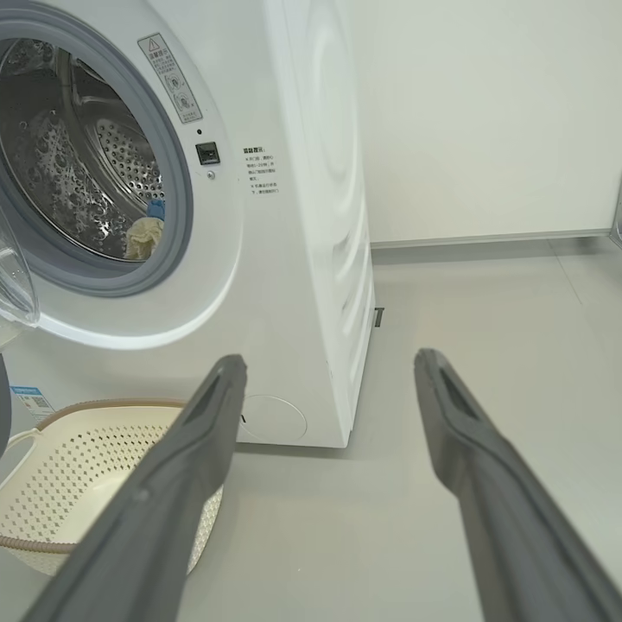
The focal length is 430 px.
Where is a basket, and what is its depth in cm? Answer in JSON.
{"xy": [31, 515], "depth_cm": 57.5}
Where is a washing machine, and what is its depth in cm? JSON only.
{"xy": [149, 115], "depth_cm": 41.6}
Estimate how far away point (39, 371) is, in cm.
66.8
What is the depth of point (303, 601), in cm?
48.8
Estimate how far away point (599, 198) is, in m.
0.98
